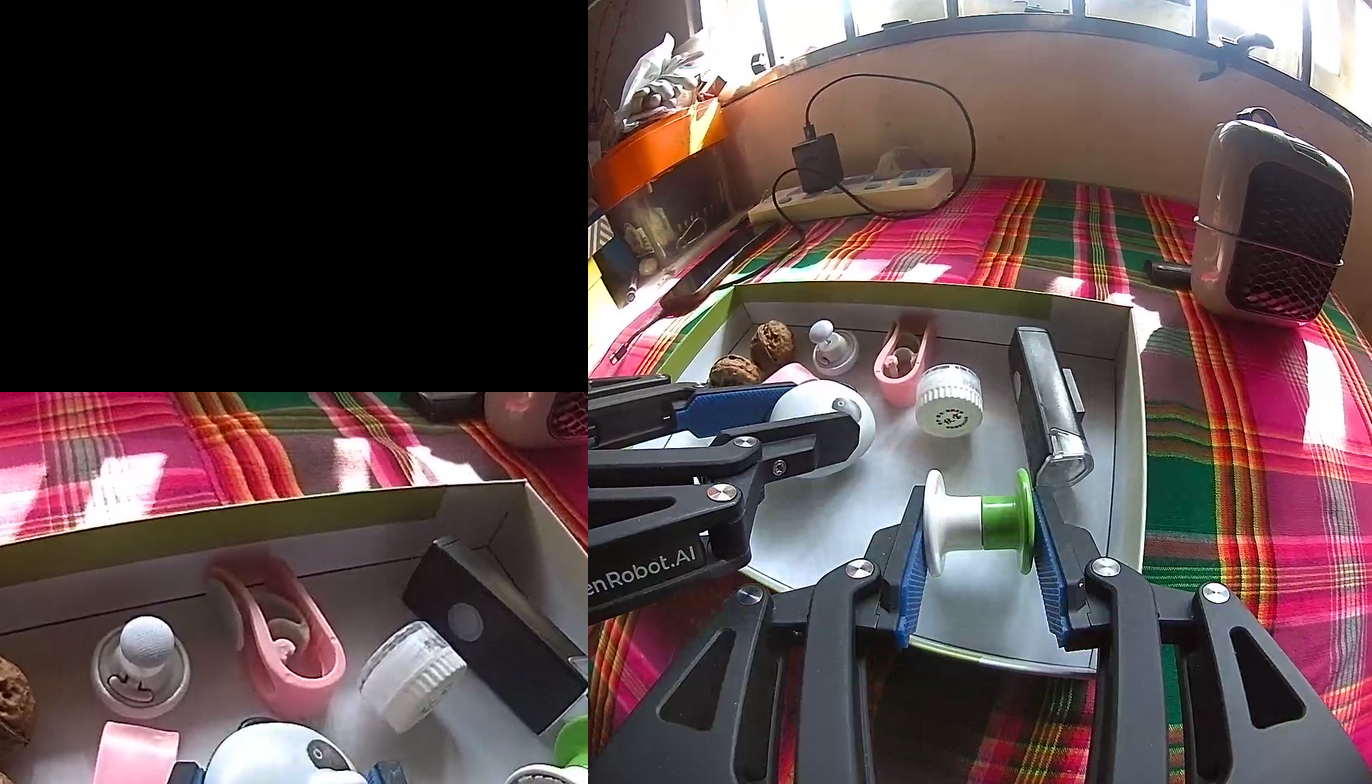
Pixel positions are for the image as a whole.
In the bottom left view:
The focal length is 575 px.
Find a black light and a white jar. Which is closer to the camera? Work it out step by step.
Black light: pixel (494, 634), depth ≈ 16.5 cm
White jar: pixel (408, 667), depth ≈ 14.4 cm
Compare the depths: 14.4 < 16.5
Closer: white jar
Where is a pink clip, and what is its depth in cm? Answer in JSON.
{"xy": [277, 634], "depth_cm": 15.6}
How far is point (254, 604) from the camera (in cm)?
15.7
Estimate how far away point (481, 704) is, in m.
0.172
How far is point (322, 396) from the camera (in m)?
0.275
